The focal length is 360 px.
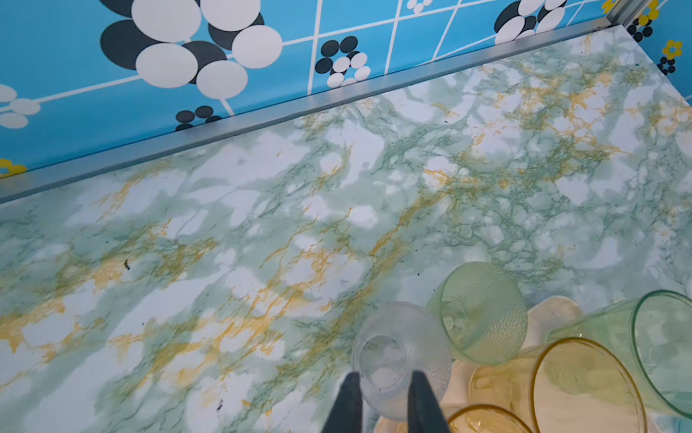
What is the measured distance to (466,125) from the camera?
0.481 m

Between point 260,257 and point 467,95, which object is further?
point 467,95

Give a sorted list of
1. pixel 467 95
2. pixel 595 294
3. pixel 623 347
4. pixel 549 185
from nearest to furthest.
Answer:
pixel 623 347
pixel 595 294
pixel 549 185
pixel 467 95

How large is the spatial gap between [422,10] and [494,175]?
0.227 m

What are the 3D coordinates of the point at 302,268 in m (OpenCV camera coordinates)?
(-0.044, 0.051, 0.391)

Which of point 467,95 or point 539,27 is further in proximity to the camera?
point 539,27

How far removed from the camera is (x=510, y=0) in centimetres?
50.4

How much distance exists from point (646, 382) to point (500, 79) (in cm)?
41.6

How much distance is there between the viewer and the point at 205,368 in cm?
35.2

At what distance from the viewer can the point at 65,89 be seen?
13.99 inches

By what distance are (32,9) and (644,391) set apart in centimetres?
53.0

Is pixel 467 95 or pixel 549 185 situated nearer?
pixel 549 185

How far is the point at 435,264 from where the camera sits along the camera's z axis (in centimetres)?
40.8

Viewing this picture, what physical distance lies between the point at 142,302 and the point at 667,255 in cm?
62.7

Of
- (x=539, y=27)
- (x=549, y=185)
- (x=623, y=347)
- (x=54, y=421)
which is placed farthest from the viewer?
(x=539, y=27)

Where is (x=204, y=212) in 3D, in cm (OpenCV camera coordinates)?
(-15.0, -0.7, 40.2)

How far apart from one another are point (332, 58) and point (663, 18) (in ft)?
2.099

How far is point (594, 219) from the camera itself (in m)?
0.449

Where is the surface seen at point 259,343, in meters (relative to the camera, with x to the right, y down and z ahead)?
(-0.081, 0.113, 0.363)

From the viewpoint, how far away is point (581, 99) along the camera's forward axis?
52.4 centimetres

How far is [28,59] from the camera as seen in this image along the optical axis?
1.049 ft

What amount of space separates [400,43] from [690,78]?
22.14 inches

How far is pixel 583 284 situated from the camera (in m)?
0.416
